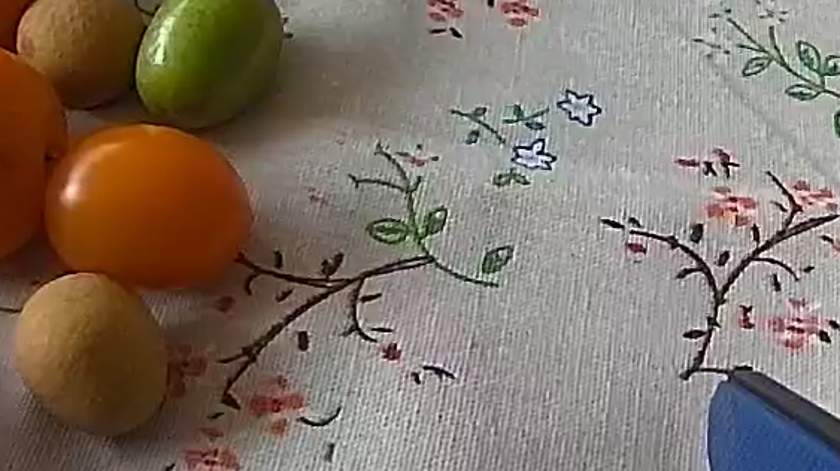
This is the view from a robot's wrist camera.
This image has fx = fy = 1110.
Question: If this image loads line by line from the bottom up, which of the green fruit located at x=211, y=51 or the orange tomato located at x=145, y=206 appears on screen first?
Answer: the orange tomato

Question: To move the orange tomato located at x=145, y=206 toward the middle of the image, do I slide it right or left?
Answer: right

